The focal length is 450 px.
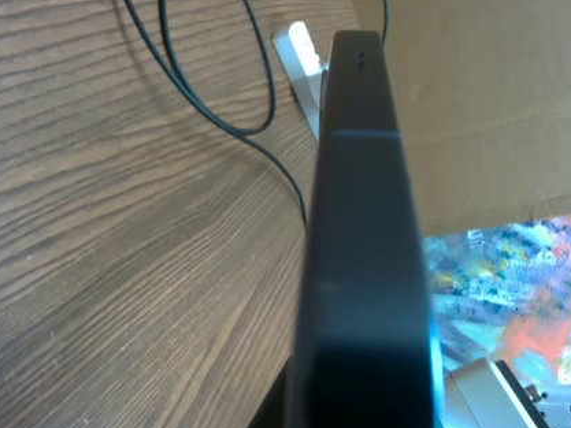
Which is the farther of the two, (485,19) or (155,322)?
(485,19)

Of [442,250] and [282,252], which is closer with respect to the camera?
[282,252]

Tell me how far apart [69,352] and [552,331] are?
41.33 inches

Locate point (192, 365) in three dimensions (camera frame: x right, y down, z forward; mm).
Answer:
(-65, 107, 317)

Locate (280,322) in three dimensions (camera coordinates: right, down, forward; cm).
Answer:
(-0.4, 10.3, 42.3)

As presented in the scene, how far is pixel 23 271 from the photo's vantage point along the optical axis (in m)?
0.231

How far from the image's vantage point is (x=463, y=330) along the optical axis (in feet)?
3.436

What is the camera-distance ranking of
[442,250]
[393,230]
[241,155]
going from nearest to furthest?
1. [393,230]
2. [241,155]
3. [442,250]

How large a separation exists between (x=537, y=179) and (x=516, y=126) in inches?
4.58

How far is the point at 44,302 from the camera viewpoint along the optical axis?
0.779 feet

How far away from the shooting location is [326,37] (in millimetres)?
683

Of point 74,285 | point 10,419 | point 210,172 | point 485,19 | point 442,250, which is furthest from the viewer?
point 442,250

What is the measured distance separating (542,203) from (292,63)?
2.054 feet

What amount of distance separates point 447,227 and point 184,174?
2.453 ft

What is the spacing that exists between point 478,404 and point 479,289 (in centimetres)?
96.1

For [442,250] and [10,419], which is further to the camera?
[442,250]

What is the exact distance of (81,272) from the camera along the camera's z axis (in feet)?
0.847

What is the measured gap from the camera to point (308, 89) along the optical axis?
0.535m

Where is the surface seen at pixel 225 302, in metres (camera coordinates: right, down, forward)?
(-0.047, 0.071, 0.361)

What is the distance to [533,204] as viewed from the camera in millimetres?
862

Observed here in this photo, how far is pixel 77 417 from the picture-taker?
0.239m

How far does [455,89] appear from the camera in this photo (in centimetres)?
83.5

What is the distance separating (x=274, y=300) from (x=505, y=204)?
663 mm
